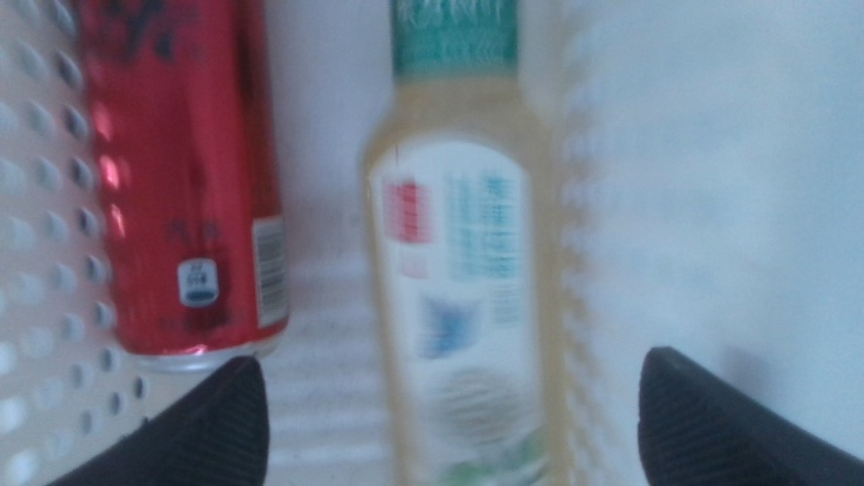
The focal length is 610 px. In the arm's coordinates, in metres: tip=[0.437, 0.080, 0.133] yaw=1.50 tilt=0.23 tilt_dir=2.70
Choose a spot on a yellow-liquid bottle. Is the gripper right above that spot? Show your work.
Yellow-liquid bottle: at (459, 257)
Spot straight below the gripper: (431, 326)
Gap right in the image ~ 0.009 m
Gap up in the image ~ 0.020 m
Image right, in the arm's axes = (cos(yaw), sin(yaw)) = (cos(1.50), sin(1.50)) = (0.071, 0.997)
Image up, in the arm's axes = (-sin(yaw), cos(yaw)) = (-0.997, 0.071)
Move = gap right * image right + gap up * image up = 0.009 * (0.071, 0.997) + 0.020 * (-0.997, 0.071) = (-0.019, 0.010) m
Goal = tip + move = (0.437, 0.080) + (-0.019, 0.010) = (0.418, 0.090) m
Distance to move = sqrt((-0.019)**2 + 0.010**2) = 0.021 m
Lined up (within 0.02 m)? 0.021 >= 0.02, so no
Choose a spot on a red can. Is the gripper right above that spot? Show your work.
Red can: at (182, 177)
Spot straight below the gripper: (431, 326)
Gap right in the image ~ -0.067 m
Gap up in the image ~ 0.044 m
Image right, in the arm's axes = (cos(yaw), sin(yaw)) = (cos(1.50), sin(1.50)) = (0.071, 0.997)
Image up, in the arm's axes = (-sin(yaw), cos(yaw)) = (-0.997, 0.071)
Move = gap right * image right + gap up * image up = -0.067 * (0.071, 0.997) + 0.044 * (-0.997, 0.071) = (-0.049, -0.064) m
Goal = tip + move = (0.437, 0.080) + (-0.049, -0.064) = (0.388, 0.016) m
Distance to move = sqrt((-0.049)**2 + (-0.064)**2) = 0.081 m
Lined up (within 0.02 m)? 0.081 >= 0.02, so no
